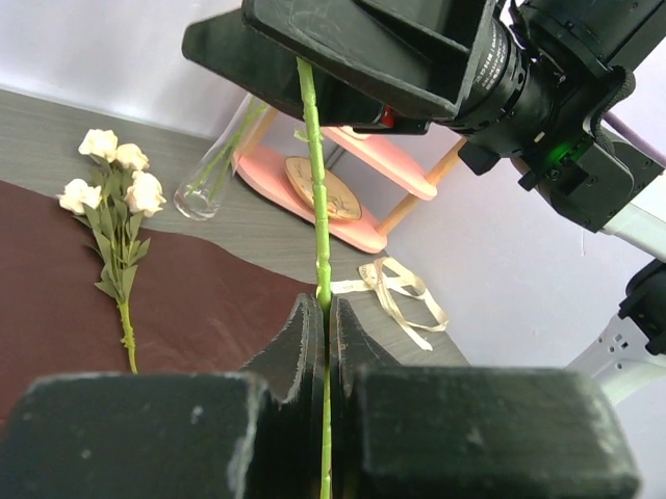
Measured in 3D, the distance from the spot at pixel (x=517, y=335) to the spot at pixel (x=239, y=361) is 61.4 cm.
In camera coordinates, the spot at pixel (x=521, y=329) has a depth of 84.6 cm.
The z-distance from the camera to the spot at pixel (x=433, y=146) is 95.2 cm.
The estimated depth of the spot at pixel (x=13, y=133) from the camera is 52.1 cm.
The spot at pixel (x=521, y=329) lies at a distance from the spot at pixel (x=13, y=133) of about 92.3 cm.
